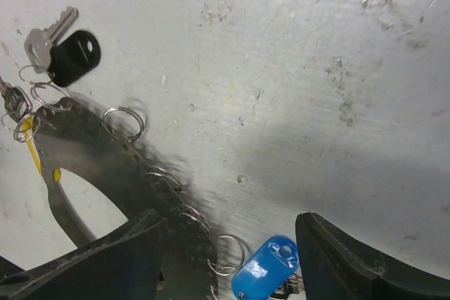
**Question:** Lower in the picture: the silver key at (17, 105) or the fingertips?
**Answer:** the fingertips

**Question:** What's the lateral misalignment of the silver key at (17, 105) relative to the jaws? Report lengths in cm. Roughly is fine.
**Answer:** 15 cm to the left

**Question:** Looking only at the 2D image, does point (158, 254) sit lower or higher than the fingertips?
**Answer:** lower

